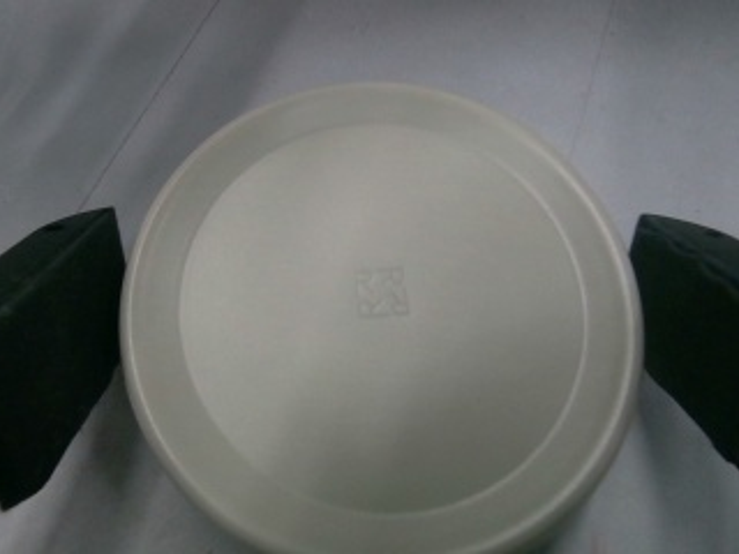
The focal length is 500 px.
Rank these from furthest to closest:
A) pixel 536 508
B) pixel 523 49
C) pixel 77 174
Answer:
pixel 523 49 > pixel 77 174 > pixel 536 508

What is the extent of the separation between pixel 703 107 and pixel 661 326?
2.85 inches

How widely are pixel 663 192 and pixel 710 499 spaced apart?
0.204 ft

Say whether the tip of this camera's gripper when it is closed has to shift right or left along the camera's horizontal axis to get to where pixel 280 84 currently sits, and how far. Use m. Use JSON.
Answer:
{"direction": "left", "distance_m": 0.019}

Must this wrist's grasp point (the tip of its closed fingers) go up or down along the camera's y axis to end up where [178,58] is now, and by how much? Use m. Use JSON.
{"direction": "up", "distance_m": 0.047}

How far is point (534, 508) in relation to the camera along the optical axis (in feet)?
0.210

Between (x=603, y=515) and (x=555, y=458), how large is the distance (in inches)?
1.12

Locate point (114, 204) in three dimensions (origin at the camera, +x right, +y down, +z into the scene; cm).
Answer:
(-5.3, -1.5, 10.2)

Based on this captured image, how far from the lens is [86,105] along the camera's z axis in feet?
0.360

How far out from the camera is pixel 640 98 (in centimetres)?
12.3

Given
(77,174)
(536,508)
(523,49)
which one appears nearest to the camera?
(536,508)

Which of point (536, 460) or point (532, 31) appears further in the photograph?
point (532, 31)

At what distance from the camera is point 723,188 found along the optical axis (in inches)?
4.53

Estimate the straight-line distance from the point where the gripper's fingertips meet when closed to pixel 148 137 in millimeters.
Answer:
54

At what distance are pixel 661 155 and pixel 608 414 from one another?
0.246 ft

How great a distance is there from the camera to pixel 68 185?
10.2cm

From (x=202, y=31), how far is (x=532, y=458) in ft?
0.383

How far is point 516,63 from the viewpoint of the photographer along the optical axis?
123mm

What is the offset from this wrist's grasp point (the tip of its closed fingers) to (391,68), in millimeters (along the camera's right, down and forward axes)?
(6, -45, 12)

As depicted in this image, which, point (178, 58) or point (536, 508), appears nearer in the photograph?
point (536, 508)

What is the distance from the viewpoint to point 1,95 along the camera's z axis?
0.357ft

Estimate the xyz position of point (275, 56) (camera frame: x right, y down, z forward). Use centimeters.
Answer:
(-2.2, -5.3, 11.8)

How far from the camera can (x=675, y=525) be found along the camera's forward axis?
0.089m

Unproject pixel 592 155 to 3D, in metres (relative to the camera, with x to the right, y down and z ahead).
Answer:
(0.050, -0.027, 0.115)

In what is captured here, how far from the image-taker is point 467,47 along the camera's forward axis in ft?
0.405

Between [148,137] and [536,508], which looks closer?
[536,508]
